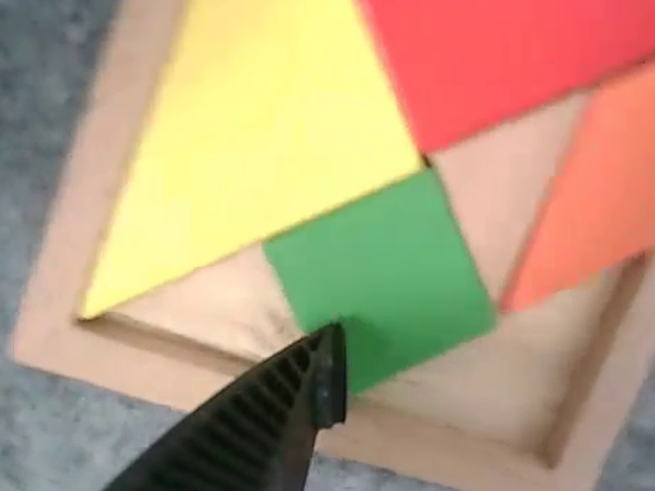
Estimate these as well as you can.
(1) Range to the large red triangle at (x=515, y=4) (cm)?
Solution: approx. 12.9 centimetres
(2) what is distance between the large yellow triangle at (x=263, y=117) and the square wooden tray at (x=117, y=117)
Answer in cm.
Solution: approx. 2.8 centimetres
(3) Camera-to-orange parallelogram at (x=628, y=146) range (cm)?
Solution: approx. 13.2 centimetres
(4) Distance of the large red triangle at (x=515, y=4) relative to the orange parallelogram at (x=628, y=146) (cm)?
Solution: approx. 3.8 centimetres
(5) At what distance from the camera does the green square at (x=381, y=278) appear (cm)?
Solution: approx. 13.6 centimetres
